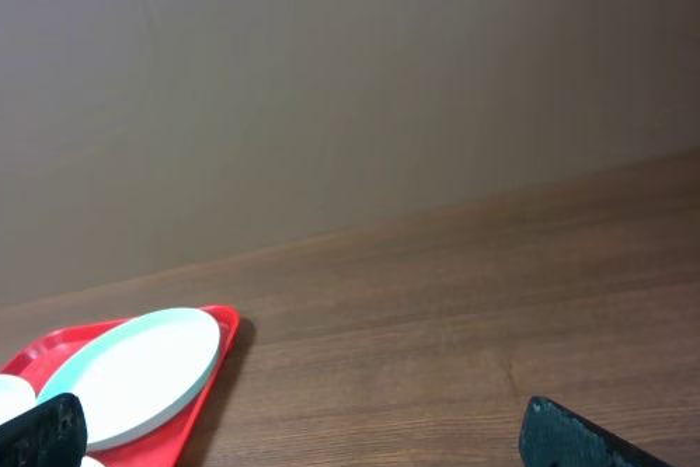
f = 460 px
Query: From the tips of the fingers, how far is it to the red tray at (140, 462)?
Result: 12.2 in in a straight line.
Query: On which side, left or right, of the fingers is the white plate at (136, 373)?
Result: That's left.
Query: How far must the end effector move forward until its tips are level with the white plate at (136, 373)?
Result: That'd be 11.4 in.
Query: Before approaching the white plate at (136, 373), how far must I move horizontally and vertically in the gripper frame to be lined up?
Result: It's 6.6 in to the left and 9.0 in down in the gripper's frame.
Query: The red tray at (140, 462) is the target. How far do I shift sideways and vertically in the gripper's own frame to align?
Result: In the gripper's frame, pointing the fingers straight at the red tray at (140, 462) calls for a shift of 4.9 in to the left and 8.7 in down.
